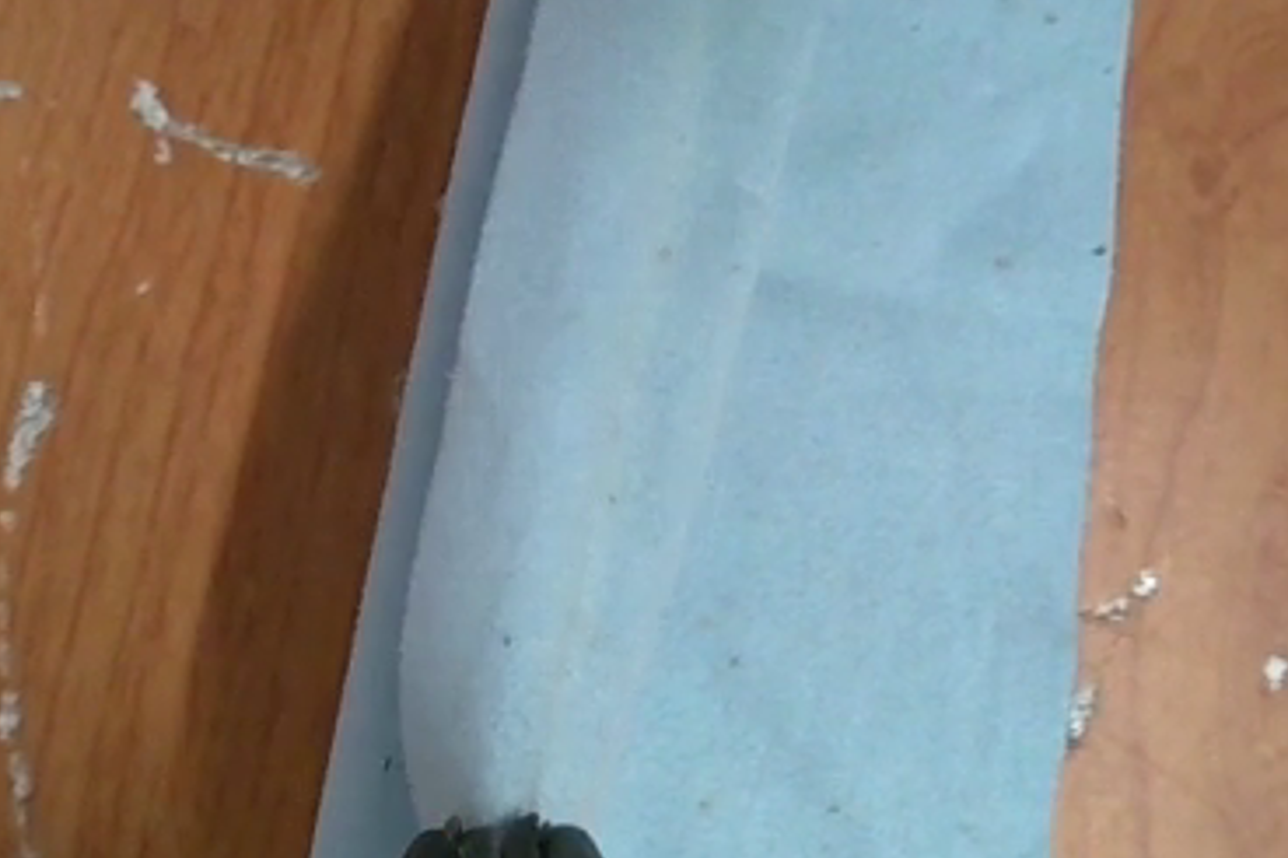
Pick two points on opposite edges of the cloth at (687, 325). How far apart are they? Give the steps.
Actual size ≈ 6.8 cm
Opposite edges: (437, 276), (1093, 405)
Size in the image = √((1093 - 437)² + (405 - 276)²) = 669 px
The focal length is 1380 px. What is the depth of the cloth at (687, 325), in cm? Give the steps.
Distance = focal length · actual size / size in the image = 1380 · 6.8 / 669 = 14.0 cm
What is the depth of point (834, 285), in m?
0.140
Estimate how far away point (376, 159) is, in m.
0.139
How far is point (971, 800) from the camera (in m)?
0.131
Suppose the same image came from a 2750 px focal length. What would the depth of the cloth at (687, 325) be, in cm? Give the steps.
Distance = focal length · actual size / size in the image = 2750 · 6.8 / 669 = 28.0 cm
